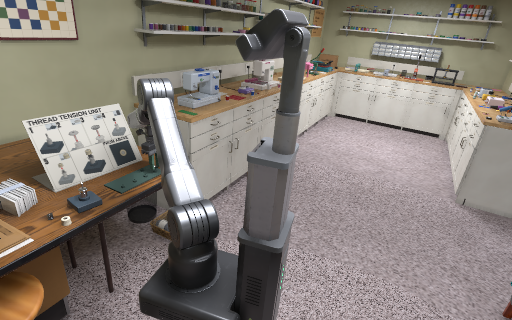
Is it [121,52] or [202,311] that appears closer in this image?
[202,311]

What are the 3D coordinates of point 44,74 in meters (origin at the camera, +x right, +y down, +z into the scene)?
(-1.182, -0.478, 1.679)

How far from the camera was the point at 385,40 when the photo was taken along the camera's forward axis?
5248 millimetres

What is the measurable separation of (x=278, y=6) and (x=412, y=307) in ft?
11.768

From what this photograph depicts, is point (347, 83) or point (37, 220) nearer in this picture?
point (37, 220)

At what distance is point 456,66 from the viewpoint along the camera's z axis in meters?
4.889

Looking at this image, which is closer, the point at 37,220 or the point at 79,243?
the point at 37,220

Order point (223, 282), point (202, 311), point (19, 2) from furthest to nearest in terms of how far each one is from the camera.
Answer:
point (19, 2) → point (223, 282) → point (202, 311)

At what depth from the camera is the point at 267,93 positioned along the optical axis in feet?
9.780

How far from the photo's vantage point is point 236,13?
3109 millimetres

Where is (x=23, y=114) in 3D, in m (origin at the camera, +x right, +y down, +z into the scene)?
(-1.269, -0.248, 1.640)

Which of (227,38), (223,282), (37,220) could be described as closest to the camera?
(223,282)

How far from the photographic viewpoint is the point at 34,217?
1056 millimetres

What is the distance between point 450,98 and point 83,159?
5.078m

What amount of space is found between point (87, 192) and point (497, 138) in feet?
10.474

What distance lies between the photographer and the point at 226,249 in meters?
2.117

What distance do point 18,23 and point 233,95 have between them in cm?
160.3

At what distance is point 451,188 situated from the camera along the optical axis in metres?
3.289

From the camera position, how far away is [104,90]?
2.027 m

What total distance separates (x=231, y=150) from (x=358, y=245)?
4.175ft

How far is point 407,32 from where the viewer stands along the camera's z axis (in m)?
5.056

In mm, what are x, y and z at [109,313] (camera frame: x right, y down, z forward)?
(-779, 816, 1597)

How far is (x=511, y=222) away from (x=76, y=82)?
3.717m
